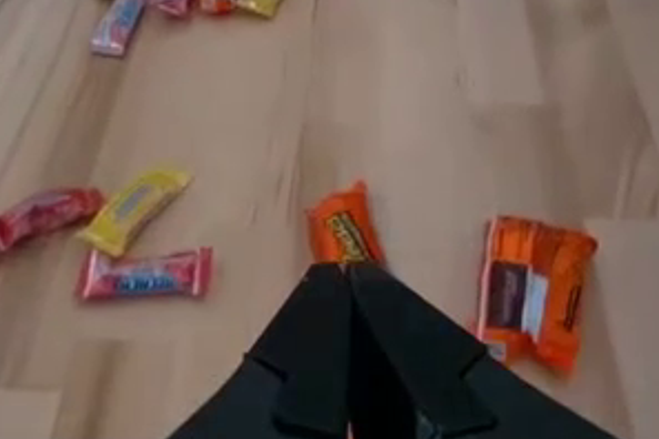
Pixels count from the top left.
(1) Not the length, the width: how wide is the orange wrapper at (535, 253)? I need it in cm.
Solution: approx. 4.3 centimetres
(2) How far away does the orange wrapper at (535, 253) sit from the point where this was shot? I need it in cm.
Solution: approx. 31.0 centimetres
